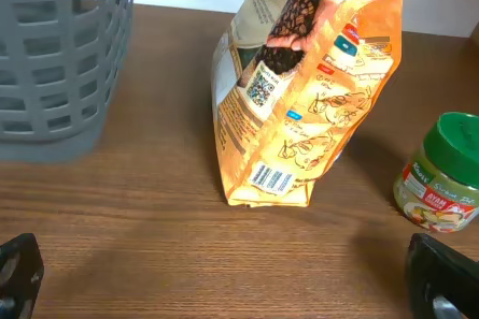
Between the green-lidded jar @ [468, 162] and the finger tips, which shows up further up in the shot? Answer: The green-lidded jar @ [468, 162].
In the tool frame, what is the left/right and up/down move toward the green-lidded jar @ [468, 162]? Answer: Right 173 mm / down 57 mm.
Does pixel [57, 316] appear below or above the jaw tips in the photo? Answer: Below.
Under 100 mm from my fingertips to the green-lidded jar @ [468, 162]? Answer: No.
